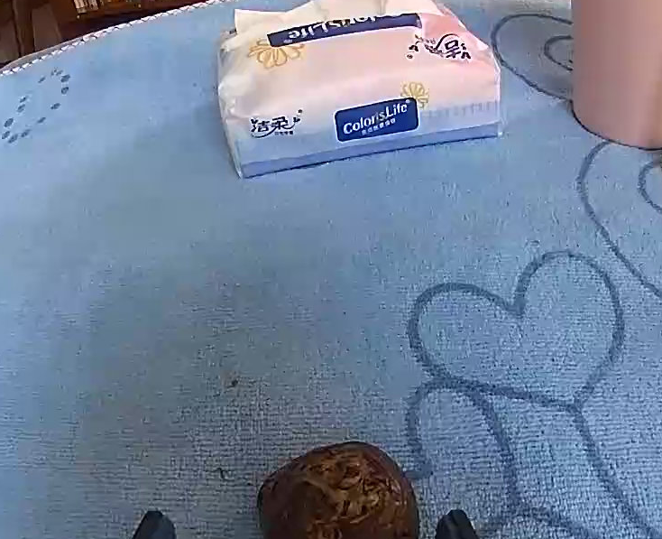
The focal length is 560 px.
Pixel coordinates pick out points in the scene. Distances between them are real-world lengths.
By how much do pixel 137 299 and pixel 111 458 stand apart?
6.6cm

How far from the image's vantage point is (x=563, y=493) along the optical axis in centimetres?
13.0

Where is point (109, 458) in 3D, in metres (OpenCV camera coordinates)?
(-0.068, 0.056, 0.154)

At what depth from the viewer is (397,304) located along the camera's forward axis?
0.183 m

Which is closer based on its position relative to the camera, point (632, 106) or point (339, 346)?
point (339, 346)

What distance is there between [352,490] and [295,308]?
0.259 feet

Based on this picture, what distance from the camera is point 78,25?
1.759 meters

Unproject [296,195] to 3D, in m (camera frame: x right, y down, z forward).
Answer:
(-0.014, -0.032, 0.234)

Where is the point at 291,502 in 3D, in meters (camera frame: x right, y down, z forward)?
(-0.009, 0.053, 0.120)

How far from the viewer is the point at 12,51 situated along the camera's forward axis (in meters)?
2.464

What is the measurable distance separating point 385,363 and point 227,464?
5.6 centimetres

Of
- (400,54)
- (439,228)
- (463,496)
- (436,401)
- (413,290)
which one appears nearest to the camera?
(463,496)

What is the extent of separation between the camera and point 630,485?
12.8 centimetres

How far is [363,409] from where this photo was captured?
15.6 centimetres

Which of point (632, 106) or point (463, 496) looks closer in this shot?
point (463, 496)

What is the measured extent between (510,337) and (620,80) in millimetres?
157

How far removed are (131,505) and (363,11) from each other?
23.7cm

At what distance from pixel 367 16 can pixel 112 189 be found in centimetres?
14.9

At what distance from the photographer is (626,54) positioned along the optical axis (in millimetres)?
222

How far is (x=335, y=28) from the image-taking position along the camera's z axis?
0.245 m

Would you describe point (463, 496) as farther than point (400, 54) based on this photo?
No

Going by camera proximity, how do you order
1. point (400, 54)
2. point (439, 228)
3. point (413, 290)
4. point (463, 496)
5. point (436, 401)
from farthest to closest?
point (400, 54)
point (439, 228)
point (413, 290)
point (436, 401)
point (463, 496)

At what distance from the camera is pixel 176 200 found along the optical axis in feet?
0.797
